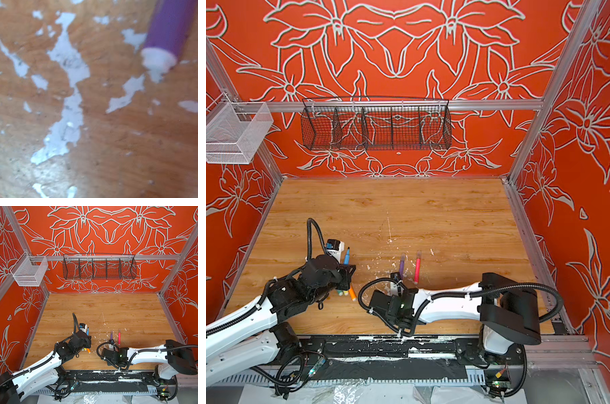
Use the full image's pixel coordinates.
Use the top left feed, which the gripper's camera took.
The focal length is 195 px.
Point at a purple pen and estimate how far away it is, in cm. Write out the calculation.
Location: (175, 8)
Endpoints: (155, 7), (193, 20)
Size in the image = sqrt((193 - 155)^2 + (20 - 7)^2) = 40 px
Actual size ≈ 1.6 cm
Depth = focal length * actual size / size in the image = 195 * 1.6 / 40 = 7.8 cm
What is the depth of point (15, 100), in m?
0.099
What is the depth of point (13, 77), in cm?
9.8
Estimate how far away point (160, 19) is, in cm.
7.9
